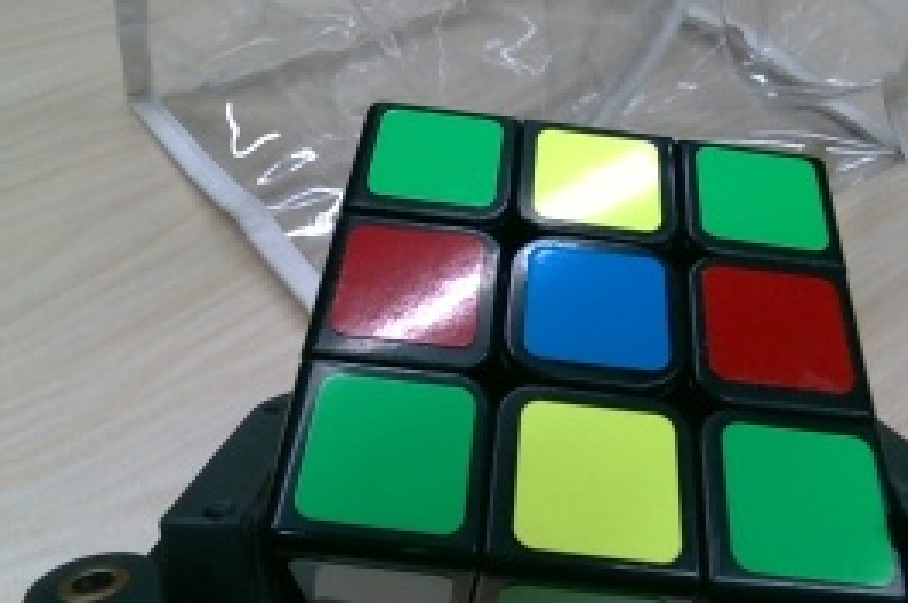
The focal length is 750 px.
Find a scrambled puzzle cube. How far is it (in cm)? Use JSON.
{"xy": [584, 512], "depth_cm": 6.6}
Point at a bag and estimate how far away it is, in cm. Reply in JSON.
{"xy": [782, 70], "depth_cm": 34.4}
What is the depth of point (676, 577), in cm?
6.4
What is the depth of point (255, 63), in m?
0.321
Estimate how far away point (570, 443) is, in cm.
7.0
